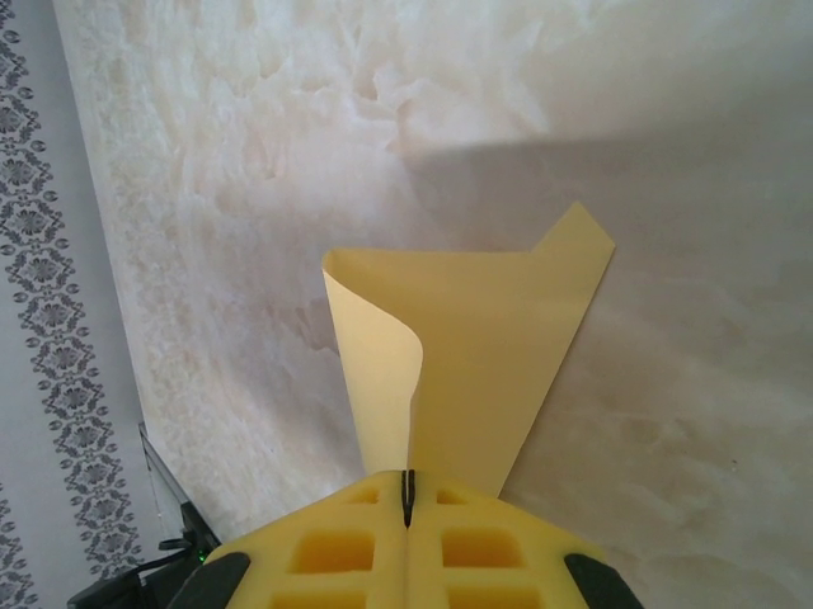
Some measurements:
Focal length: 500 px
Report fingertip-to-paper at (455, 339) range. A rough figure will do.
6 cm
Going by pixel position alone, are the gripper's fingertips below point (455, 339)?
yes
